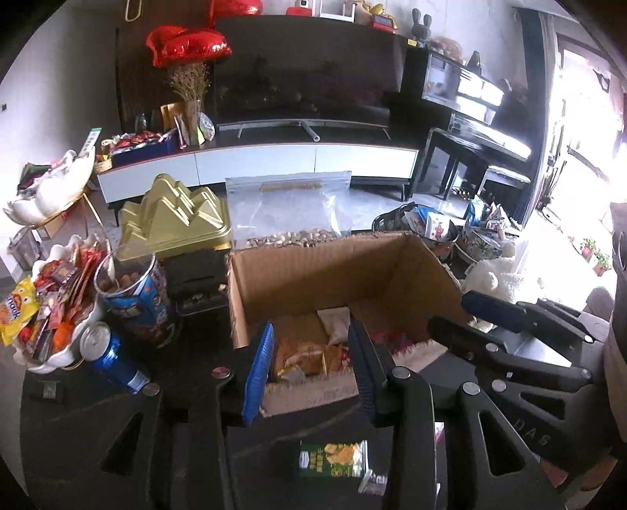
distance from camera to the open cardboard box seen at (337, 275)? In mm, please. 317 mm.
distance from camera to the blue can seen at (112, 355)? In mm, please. 192 mm.
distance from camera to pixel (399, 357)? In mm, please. 182 mm.
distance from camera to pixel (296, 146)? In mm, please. 1150 mm.
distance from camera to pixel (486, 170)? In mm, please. 1208 mm.
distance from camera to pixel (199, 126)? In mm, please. 1074 mm.
